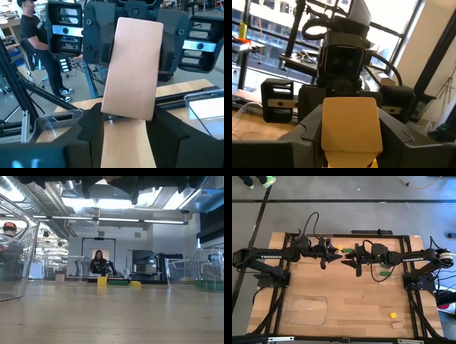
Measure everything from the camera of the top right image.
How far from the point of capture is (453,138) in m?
0.726

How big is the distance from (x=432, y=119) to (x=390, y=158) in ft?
14.220

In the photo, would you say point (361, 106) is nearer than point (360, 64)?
Yes

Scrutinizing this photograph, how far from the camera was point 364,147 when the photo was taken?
7.1cm

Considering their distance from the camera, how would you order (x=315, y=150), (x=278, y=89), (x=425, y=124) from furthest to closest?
1. (x=425, y=124)
2. (x=278, y=89)
3. (x=315, y=150)

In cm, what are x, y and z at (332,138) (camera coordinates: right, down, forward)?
(-0.6, 2.6, 7.2)

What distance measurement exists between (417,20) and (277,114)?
142.24 inches

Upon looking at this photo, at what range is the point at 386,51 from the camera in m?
3.668

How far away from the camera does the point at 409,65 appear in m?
3.351

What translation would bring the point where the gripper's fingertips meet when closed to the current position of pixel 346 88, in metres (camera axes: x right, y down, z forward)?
(0.001, -0.013, 0.101)

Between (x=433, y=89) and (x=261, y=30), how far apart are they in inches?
155.77

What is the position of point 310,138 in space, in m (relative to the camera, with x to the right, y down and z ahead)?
(-0.013, 0.022, 0.059)

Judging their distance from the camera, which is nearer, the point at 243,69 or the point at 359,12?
the point at 359,12

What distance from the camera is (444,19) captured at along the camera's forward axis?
2.920 metres

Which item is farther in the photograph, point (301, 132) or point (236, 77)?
point (236, 77)

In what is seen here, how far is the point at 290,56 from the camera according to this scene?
110.6 centimetres

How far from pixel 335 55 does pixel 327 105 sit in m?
0.122

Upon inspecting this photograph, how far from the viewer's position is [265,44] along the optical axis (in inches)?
118.79

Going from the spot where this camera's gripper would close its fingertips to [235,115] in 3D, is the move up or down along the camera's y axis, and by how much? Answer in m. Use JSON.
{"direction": "down", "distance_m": 0.100}

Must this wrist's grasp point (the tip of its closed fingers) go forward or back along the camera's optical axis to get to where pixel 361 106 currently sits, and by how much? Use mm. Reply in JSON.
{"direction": "back", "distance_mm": 29}

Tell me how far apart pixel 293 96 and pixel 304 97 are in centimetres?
2.2

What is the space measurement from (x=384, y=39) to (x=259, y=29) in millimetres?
2713

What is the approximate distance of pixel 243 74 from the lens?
2031 mm

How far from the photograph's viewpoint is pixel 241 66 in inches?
77.87

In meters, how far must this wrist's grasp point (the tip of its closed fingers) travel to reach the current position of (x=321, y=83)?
0.105

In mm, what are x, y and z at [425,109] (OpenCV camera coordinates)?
(1897, 586, 3626)

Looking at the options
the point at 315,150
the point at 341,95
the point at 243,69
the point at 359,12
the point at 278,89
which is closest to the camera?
the point at 315,150
